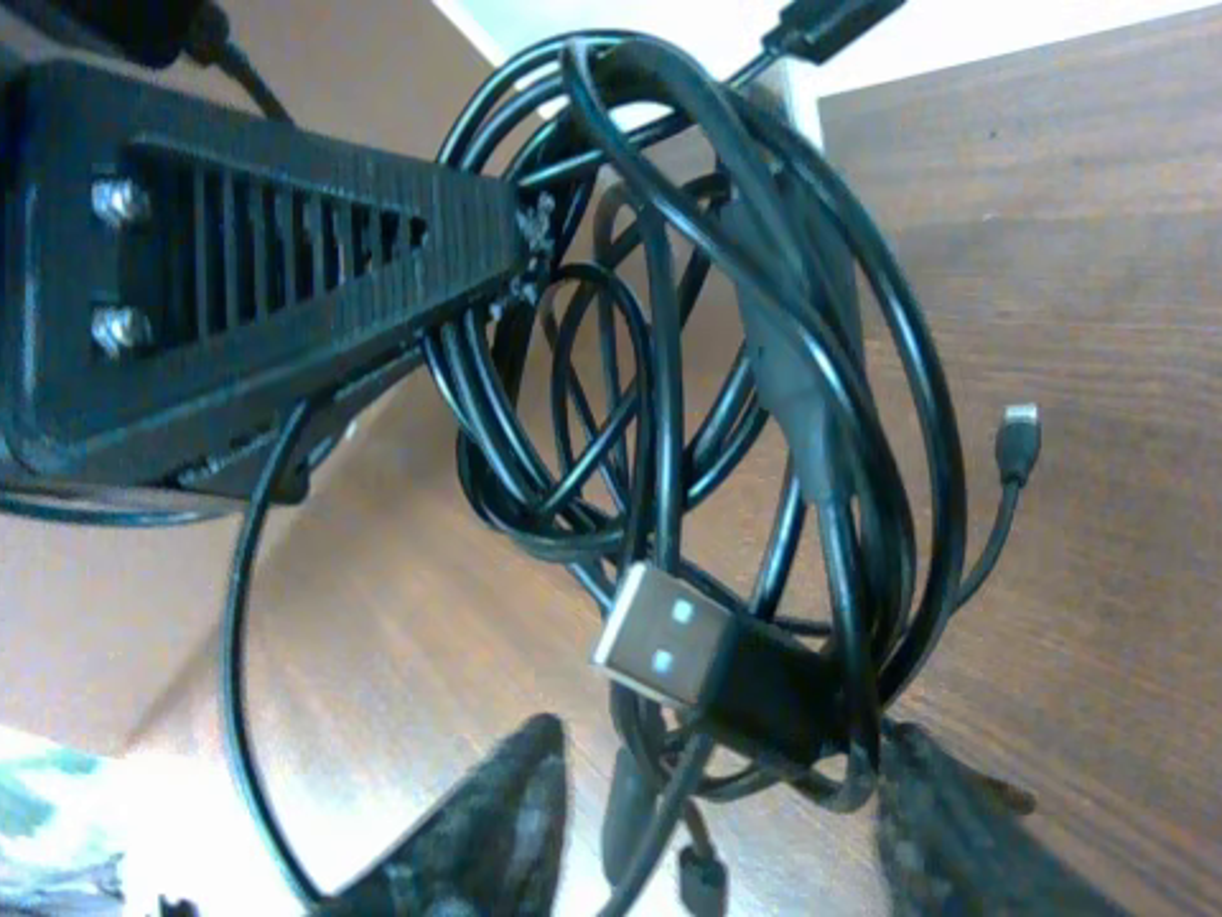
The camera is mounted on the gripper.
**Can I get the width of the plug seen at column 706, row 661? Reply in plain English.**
A grasp on the plug seen at column 706, row 661 requires a jaw opening of about 16mm.

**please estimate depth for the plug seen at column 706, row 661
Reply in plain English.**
The distance from the camera to the plug seen at column 706, row 661 is 106mm.

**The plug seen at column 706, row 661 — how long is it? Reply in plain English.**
The object referred to as the plug seen at column 706, row 661 is roughly 36mm long.

